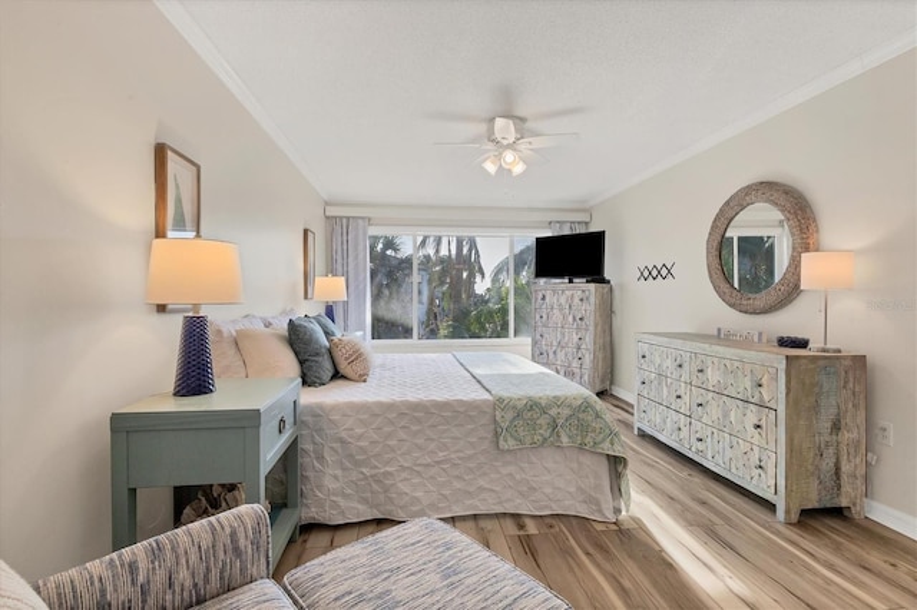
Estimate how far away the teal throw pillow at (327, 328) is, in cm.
331.0
